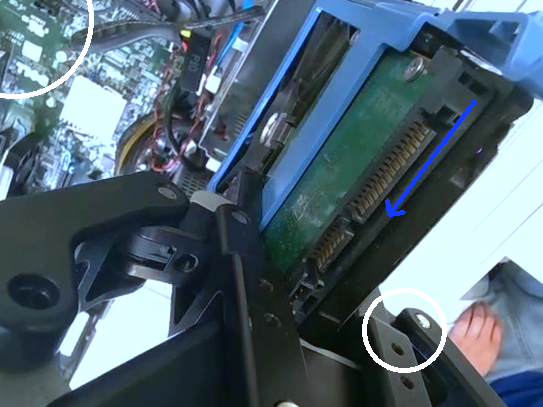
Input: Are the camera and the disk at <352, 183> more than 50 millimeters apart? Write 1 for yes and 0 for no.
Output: 1
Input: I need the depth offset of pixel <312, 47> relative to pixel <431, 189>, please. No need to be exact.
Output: ~78 millimeters
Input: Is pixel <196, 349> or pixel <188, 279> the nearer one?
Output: pixel <196, 349>
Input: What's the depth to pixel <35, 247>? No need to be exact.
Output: ~73 millimeters
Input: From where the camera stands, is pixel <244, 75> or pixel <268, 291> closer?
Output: pixel <268, 291>
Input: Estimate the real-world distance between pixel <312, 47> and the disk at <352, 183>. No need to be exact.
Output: ~87 millimeters
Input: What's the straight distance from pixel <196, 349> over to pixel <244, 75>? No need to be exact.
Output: ~188 millimeters
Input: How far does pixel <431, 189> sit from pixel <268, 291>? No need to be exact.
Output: ~41 millimeters
